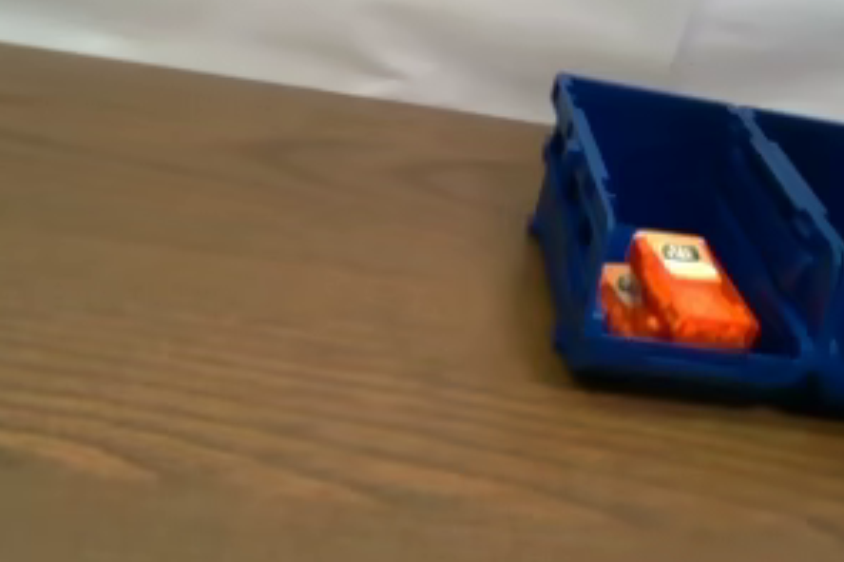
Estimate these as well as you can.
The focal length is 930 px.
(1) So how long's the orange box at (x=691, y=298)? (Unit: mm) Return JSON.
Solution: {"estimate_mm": 62}
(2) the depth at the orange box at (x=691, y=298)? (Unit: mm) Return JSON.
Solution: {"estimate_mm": 383}
